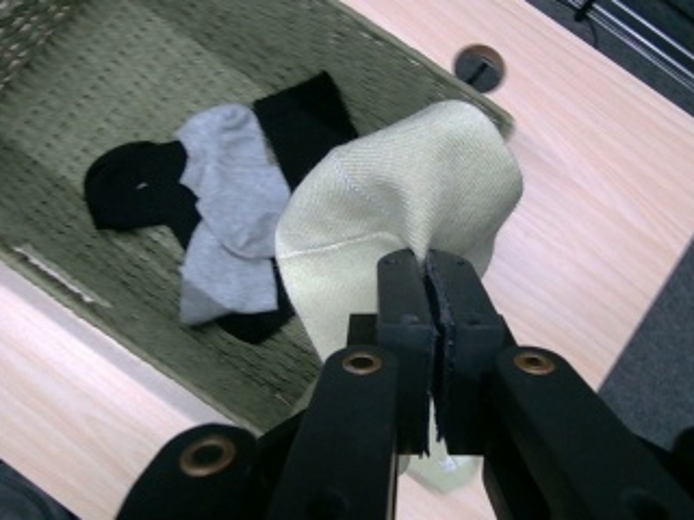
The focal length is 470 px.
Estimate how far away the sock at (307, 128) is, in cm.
40.6
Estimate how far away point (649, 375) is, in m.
1.033
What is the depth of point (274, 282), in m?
0.387
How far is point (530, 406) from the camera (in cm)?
6.4
